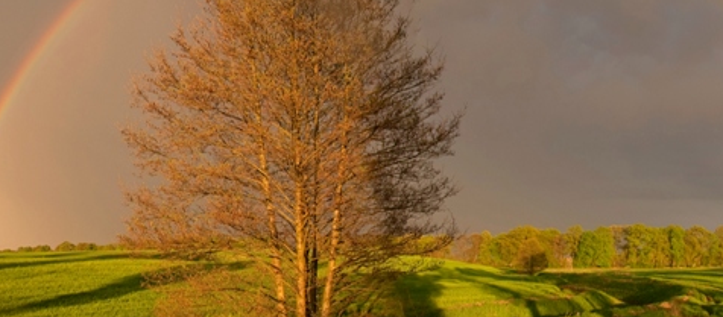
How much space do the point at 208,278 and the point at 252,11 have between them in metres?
6.34

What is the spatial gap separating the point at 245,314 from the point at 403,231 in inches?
173

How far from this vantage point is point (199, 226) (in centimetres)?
1378

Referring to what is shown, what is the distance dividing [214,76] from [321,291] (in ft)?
20.4

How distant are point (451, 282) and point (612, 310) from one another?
22.5 m

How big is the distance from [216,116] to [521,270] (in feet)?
219

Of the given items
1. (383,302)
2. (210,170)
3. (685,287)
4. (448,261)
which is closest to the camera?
(210,170)

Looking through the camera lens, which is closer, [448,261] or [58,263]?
[58,263]

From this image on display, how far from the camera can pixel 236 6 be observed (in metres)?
13.7

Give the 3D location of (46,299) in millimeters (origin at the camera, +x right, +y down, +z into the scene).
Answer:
(-17454, 7804, 31950)

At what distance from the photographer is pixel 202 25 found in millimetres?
14183

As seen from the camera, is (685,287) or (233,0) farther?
(685,287)

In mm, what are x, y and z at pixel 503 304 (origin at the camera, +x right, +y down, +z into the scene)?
(8268, 8518, 34276)

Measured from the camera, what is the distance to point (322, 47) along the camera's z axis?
13527mm

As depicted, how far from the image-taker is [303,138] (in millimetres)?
13991

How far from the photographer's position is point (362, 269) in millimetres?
15085

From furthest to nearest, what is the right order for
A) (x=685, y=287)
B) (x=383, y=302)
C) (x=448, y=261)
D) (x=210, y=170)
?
1. (x=448, y=261)
2. (x=685, y=287)
3. (x=383, y=302)
4. (x=210, y=170)

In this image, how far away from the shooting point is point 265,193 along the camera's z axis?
46.0 feet

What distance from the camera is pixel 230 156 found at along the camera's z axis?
550 inches

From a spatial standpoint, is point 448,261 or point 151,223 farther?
point 448,261

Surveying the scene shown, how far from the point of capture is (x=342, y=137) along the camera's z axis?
13.6 m

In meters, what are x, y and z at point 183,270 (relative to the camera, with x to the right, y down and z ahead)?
(-4.31, 2.71, 14.00)

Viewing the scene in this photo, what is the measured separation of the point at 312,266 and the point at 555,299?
2769 centimetres
